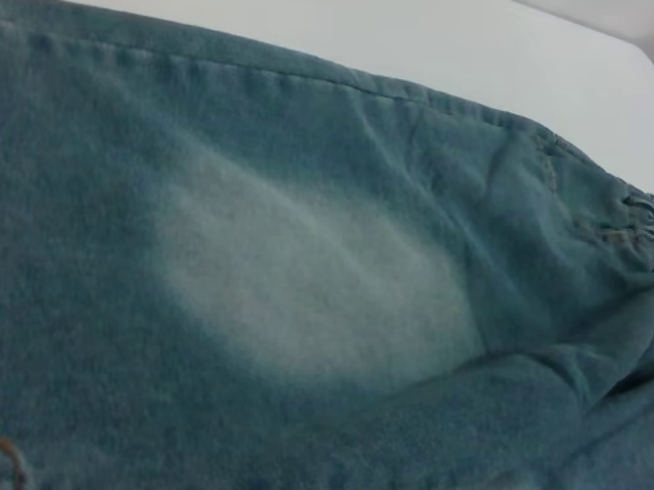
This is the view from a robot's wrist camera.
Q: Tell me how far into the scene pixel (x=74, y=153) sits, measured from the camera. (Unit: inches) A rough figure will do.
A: 10 inches
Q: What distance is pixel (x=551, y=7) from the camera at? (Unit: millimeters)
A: 680 millimeters
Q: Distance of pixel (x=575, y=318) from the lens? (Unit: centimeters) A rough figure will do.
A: 43 centimeters
